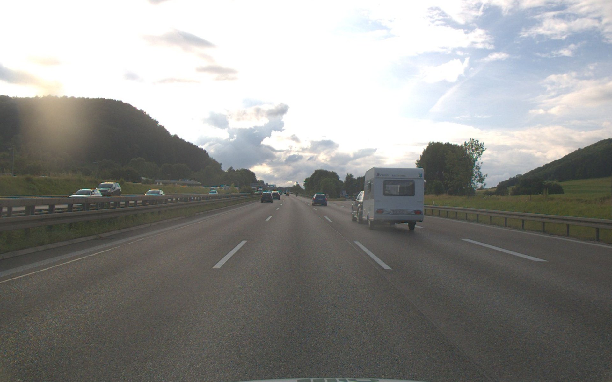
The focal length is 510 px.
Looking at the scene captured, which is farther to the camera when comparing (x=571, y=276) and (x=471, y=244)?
(x=471, y=244)

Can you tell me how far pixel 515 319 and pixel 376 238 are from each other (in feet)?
36.5

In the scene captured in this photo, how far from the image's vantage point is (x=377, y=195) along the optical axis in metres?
20.4

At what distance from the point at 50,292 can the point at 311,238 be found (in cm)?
1027

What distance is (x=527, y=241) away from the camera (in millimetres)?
17251

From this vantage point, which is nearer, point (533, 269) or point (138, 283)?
point (138, 283)

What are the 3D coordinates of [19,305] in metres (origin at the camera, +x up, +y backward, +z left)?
(-1.51, -6.92, 3.92)

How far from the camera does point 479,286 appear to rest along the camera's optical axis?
8.66 metres

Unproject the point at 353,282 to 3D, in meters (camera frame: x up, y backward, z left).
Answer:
(-1.56, -8.92, -0.73)

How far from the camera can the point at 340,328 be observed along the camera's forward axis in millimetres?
5861

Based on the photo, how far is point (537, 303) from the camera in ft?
23.8

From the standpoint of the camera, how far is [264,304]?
7.13 metres

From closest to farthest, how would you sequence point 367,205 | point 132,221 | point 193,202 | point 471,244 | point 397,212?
point 471,244, point 397,212, point 132,221, point 367,205, point 193,202

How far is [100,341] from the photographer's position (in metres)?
5.21

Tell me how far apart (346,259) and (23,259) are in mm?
7169

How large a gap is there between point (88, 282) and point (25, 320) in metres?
2.56

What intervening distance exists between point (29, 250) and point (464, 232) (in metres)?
15.3

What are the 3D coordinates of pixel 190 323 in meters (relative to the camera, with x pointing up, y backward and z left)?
(-1.52, -6.02, 1.41)

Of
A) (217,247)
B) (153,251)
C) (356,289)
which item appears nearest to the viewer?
(356,289)

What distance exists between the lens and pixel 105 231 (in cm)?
1760

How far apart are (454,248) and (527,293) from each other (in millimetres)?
6583

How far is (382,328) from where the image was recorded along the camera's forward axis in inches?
231

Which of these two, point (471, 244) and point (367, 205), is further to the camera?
point (367, 205)
